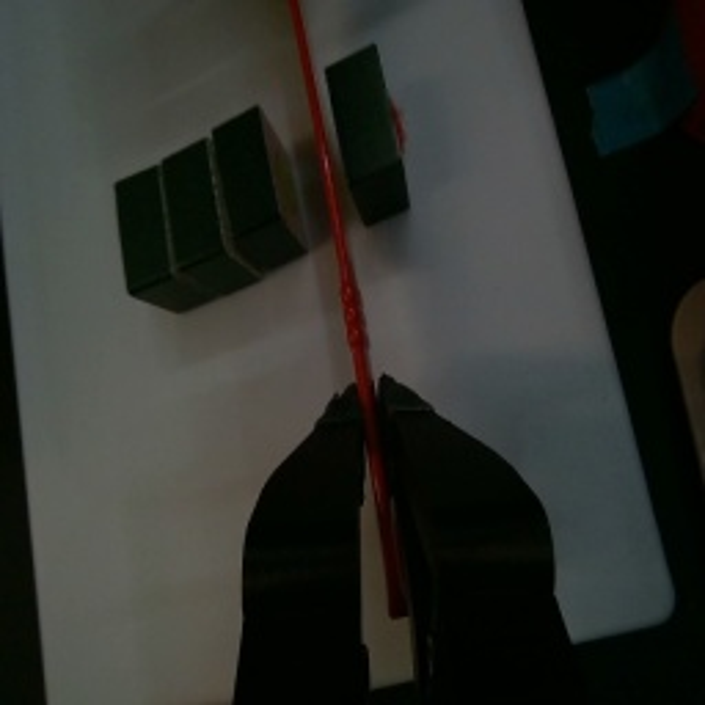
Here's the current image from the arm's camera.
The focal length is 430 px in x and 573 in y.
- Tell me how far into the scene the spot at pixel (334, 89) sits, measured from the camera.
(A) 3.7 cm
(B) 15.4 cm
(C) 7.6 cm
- (B)
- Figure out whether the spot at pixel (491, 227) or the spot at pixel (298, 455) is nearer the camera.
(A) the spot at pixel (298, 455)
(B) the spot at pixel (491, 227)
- (A)
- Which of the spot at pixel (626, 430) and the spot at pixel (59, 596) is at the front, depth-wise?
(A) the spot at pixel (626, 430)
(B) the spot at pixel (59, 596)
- (A)
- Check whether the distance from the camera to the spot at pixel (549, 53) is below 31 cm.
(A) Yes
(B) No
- (A)
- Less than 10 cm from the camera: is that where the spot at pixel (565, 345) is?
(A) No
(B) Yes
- (A)
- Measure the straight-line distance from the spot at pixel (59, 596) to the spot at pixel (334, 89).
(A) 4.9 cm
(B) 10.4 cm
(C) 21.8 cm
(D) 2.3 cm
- (C)
